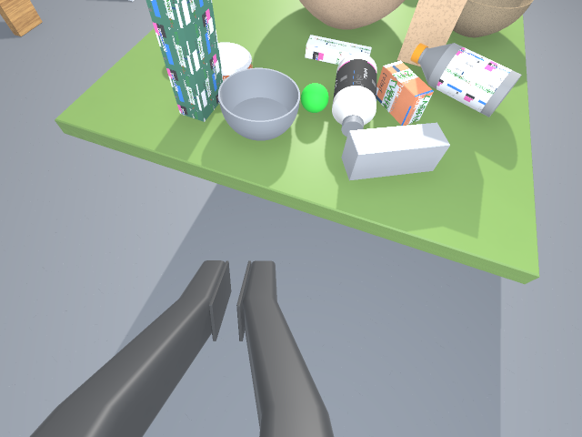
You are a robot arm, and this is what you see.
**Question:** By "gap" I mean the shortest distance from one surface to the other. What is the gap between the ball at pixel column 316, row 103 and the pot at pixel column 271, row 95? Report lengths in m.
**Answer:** 0.010

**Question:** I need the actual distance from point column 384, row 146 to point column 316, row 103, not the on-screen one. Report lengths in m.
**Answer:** 0.133

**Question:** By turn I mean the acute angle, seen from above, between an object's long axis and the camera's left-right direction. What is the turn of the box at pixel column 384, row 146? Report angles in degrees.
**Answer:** 10

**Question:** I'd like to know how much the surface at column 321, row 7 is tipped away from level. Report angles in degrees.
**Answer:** 59

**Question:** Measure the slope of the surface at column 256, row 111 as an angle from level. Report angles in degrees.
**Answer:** 0

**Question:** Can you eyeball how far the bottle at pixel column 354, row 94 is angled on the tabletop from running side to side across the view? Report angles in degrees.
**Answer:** 81

